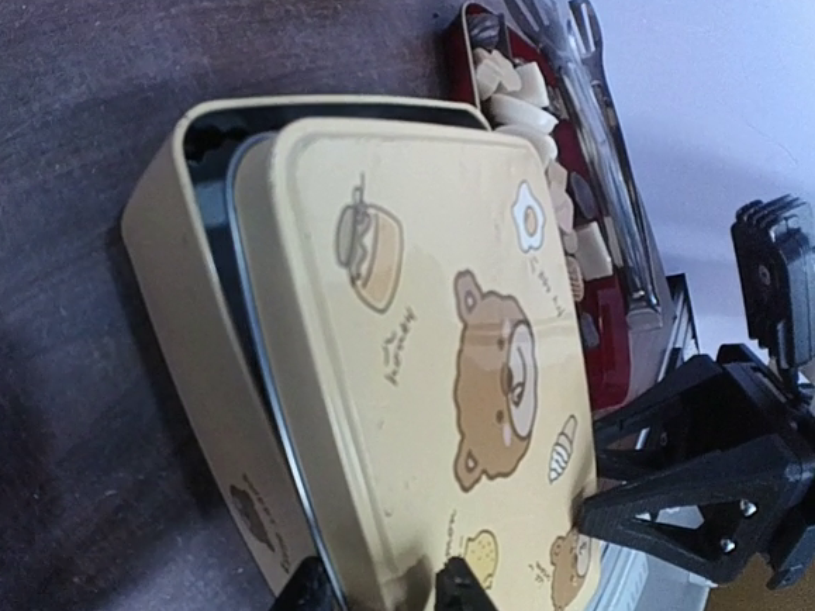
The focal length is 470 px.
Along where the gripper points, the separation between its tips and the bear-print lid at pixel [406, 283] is 2.4 cm.
